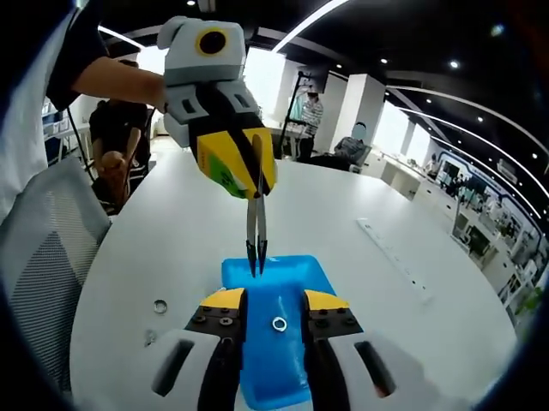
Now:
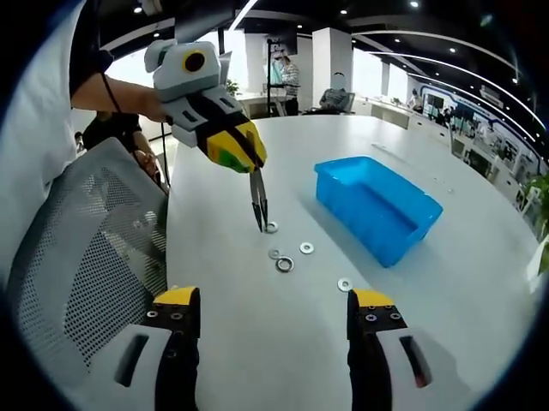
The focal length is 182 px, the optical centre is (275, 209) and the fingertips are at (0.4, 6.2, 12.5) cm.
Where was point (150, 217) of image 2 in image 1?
[88, 245]
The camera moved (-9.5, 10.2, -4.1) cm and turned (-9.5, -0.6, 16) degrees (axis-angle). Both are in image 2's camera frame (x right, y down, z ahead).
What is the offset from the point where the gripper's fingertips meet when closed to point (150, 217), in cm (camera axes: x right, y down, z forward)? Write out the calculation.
In image 1: (88, 245)
Lens distortion: too large to triangulate
Depth: about 23.5 cm
Right of the camera: about -19.5 cm
Down from the camera: about 1.2 cm
From the fingertips = (right, down, depth) - fingertips = (-19.5, 1.2, 23.5) - (0.4, 6.2, 12.5) = (-19.9, -5.0, 11.0) cm
Is that point where the fingertips would close? no
